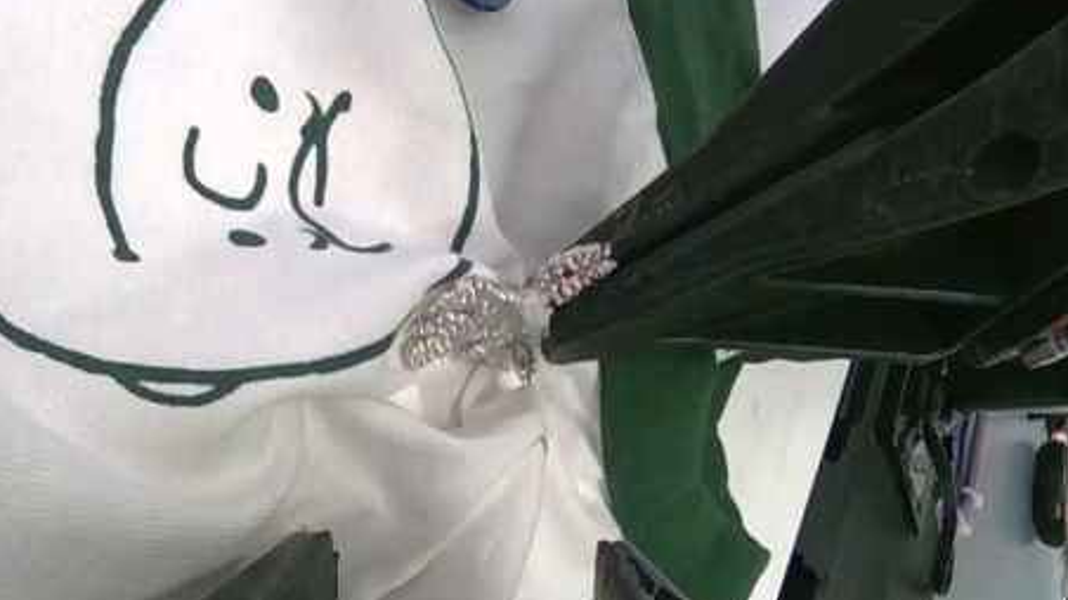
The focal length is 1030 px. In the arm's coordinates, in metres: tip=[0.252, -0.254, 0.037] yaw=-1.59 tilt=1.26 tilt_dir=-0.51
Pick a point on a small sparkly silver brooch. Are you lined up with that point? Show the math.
Small sparkly silver brooch: at (483, 322)
Going straight down, the gripper lands at: (331, 554)
Offset right in the picture ≈ 0.032 m
Offset up in the picture ≈ 0.043 m
Picture right, in the arm's axes = (cos(yaw), sin(yaw)) = (cos(-1.59), sin(-1.59)) = (-0.019, -1.000)
Picture up, in the arm's axes = (-sin(yaw), cos(yaw)) = (1.000, -0.019)
Move = offset right × picture right + offset up × picture up = 0.032 × (-0.019, -1.000) + 0.043 × (1.000, -0.019) = (0.042, -0.033) m
New position = tip + move = (0.252, -0.254) + (0.042, -0.033) = (0.294, -0.287) m
Length of the move = √(0.042² + (-0.033)²) = 0.053 m
Lined up (within 0.02 m)? 0.053 ≥ 0.02, so no
